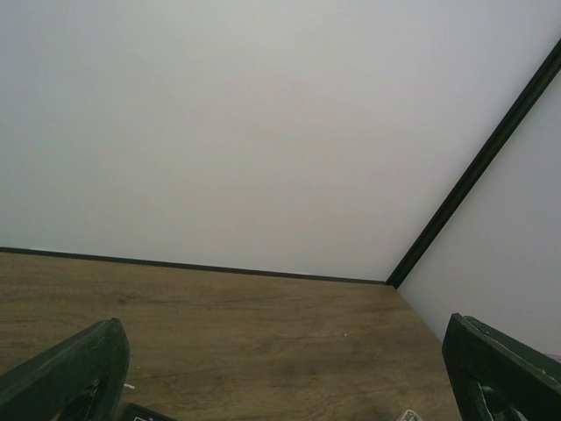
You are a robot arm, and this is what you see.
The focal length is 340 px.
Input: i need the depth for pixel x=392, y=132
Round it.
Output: 73 cm
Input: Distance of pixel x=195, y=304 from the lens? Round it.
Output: 59 cm
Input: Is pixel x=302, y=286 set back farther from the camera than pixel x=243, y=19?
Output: yes
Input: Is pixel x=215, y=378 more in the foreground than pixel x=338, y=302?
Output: yes
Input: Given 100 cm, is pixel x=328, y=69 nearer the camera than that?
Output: yes
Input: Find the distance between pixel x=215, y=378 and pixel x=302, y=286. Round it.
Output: 34 cm
